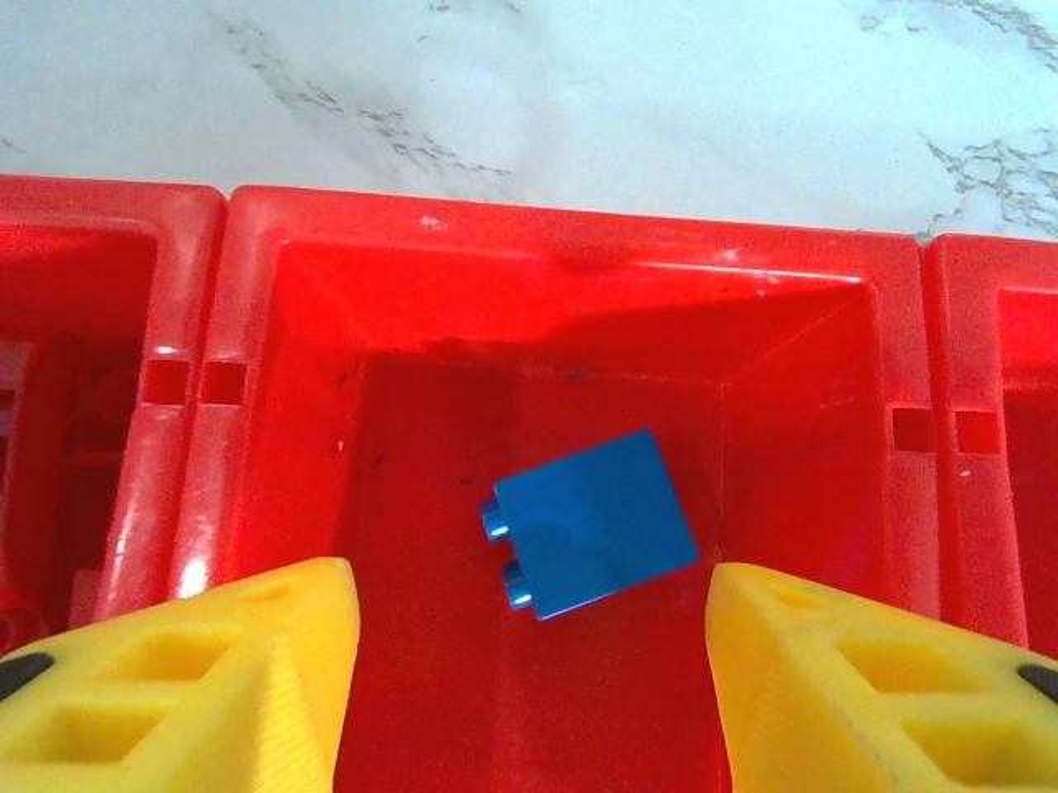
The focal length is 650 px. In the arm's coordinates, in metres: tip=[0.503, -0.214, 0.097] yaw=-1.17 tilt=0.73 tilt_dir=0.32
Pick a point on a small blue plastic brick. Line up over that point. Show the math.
Small blue plastic brick: pixel (592, 524)
Where the gripper would land: (519, 573)
Gap right in the image ≈ 0.016 m
Gap up in the image ≈ 0.010 m
Image right, in the arm's axes = (cos(yaw), sin(yaw)) = (cos(-1.17), sin(-1.17)) = (0.390, -0.921)
Image up, in the arm's axes = (-sin(yaw), cos(yaw)) = (0.921, 0.390)
Move = gap right × image right + gap up × image up = 0.016 × (0.390, -0.921) + 0.010 × (0.921, 0.390) = (0.015, -0.011) m
Goal = tip + move = (0.503, -0.214) + (0.015, -0.011) = (0.518, -0.225) m
Length of the move = √(0.015² + (-0.011)²) = 0.019 m
Already lined up (within 0.02 m)? 0.019 < 0.02, so yes
